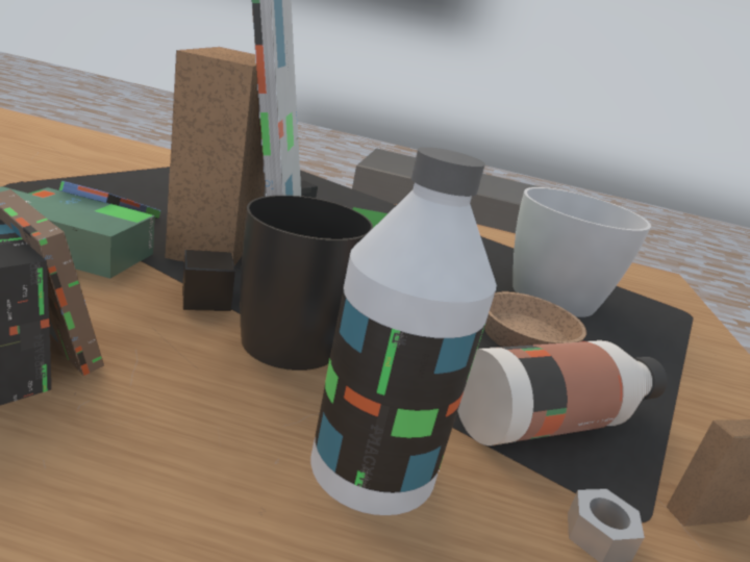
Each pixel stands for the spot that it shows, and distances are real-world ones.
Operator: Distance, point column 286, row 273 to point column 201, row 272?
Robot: 0.100 m
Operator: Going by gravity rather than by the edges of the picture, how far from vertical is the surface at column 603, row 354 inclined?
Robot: 80°
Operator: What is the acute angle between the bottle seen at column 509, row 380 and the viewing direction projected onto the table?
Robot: 61°
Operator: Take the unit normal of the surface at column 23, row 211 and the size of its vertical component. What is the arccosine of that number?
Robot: 13°
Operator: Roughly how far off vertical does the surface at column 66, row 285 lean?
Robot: 0°
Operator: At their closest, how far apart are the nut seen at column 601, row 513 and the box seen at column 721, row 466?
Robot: 0.040 m
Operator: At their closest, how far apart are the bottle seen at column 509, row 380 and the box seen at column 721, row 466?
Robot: 0.052 m
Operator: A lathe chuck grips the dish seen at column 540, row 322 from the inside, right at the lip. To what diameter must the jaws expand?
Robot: 0.083 m
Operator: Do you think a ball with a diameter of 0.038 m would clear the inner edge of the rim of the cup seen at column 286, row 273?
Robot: Yes
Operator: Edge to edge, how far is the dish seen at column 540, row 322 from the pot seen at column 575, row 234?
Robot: 0.025 m
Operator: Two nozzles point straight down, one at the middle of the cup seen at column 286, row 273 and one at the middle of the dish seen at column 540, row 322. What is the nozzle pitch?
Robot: 0.212 m
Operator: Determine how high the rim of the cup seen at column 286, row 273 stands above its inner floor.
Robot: 0.096 m
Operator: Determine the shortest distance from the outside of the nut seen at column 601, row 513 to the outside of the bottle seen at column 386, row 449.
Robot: 0.073 m
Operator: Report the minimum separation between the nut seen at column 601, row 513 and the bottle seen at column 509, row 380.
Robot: 0.042 m
